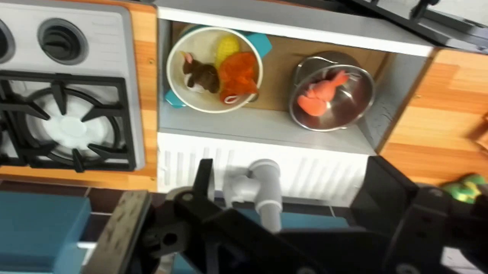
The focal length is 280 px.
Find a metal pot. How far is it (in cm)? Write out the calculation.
Location: (321, 66)
Edges: (292, 85), (373, 99)
Apparent span = √((373 - 292)² + (99 - 85)²) = 82 px
True span ≈ 11.9 cm
Depth = focal length × true span / apparent span = 280 × 11.9 / 82 = 40.6 cm
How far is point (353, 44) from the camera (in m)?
0.335
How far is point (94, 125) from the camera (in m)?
0.348
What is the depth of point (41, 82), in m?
0.317
